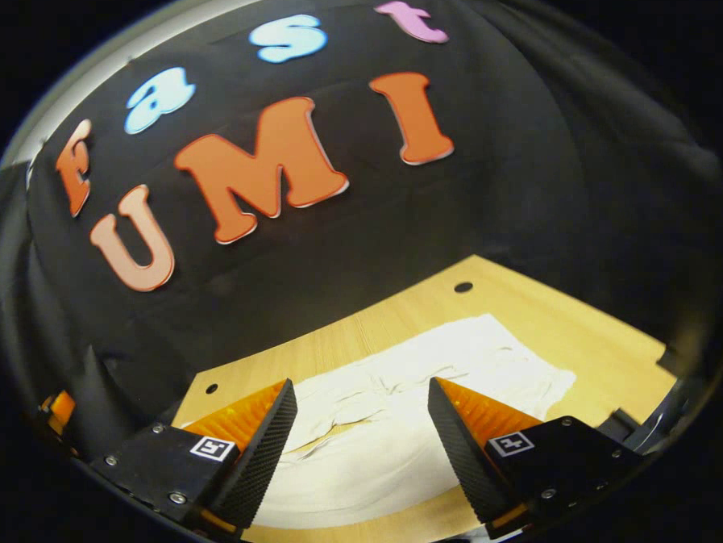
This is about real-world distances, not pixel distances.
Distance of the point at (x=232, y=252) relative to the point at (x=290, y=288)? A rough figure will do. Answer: 196 mm
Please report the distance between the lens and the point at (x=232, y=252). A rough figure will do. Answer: 610 mm
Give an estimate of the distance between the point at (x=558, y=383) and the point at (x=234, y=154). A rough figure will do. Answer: 836 mm
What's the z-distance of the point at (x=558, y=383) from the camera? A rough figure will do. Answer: 280 mm
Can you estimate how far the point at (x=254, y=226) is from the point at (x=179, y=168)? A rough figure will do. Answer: 276 mm
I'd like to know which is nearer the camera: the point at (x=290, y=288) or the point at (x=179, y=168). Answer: the point at (x=179, y=168)
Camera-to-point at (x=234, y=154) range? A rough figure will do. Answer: 504 mm
